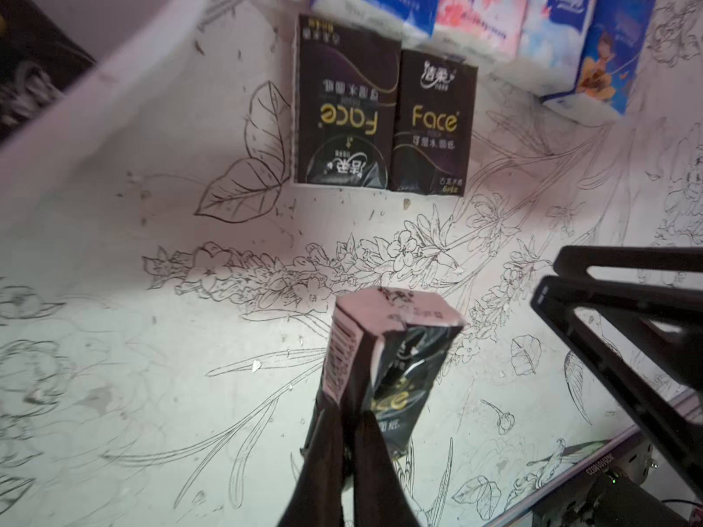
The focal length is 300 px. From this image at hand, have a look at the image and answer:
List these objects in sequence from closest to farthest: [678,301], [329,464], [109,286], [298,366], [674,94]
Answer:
[329,464]
[678,301]
[109,286]
[298,366]
[674,94]

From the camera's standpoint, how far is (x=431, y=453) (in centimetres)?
22.8

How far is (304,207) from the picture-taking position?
151mm

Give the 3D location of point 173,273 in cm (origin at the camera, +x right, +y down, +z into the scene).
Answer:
(-8.1, 0.4, 13.5)

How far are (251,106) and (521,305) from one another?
0.23m

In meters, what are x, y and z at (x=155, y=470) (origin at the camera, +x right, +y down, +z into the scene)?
(-0.099, 0.098, 0.151)

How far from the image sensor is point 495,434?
255mm

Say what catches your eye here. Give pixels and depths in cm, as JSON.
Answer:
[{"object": "counter", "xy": [125, 273], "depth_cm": 12.8}]

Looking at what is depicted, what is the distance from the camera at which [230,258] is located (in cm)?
14.3

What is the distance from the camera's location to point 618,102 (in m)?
0.18

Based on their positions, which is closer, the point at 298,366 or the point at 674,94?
the point at 298,366

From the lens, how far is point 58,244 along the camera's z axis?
0.382 feet

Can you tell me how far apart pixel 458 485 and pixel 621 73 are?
0.30 meters

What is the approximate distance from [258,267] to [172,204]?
0.148ft

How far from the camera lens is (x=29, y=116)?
88 mm

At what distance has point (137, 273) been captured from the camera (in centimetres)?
12.9

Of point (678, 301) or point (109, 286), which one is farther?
point (109, 286)

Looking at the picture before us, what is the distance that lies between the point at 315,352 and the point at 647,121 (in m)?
0.32
